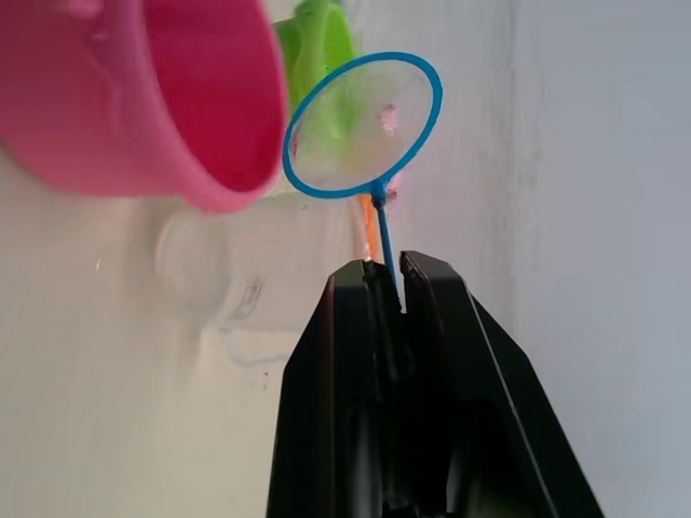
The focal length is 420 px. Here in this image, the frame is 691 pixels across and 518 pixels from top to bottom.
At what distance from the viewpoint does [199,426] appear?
0.26 metres

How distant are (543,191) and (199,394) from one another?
568mm

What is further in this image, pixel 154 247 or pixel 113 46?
pixel 154 247

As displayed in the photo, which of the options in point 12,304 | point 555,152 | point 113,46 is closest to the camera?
point 113,46

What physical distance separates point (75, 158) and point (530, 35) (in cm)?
65.2

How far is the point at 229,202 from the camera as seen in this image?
162mm

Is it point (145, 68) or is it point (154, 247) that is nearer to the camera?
point (145, 68)

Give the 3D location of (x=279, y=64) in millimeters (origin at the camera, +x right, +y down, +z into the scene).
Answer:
(-31, -89, 195)

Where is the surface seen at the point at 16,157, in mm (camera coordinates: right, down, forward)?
(-126, -38, 159)

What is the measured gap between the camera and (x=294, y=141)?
0.17 m

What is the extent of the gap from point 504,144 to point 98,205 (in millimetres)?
585

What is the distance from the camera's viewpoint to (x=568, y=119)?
609 millimetres

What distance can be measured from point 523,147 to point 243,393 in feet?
1.77

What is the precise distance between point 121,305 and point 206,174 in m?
0.11

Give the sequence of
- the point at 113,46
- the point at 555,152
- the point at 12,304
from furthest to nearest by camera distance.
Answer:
1. the point at 555,152
2. the point at 12,304
3. the point at 113,46

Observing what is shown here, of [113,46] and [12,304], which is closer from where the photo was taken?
[113,46]

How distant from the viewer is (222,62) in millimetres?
193

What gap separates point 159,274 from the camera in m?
0.23

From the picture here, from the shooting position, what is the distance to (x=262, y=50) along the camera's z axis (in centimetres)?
19.1

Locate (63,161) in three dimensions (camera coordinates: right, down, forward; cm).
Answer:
(-10.3, -3.4, 15.2)

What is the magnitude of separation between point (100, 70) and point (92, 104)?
0.01 meters

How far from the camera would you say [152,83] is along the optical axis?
120 mm

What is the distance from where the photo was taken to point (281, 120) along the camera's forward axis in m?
0.20
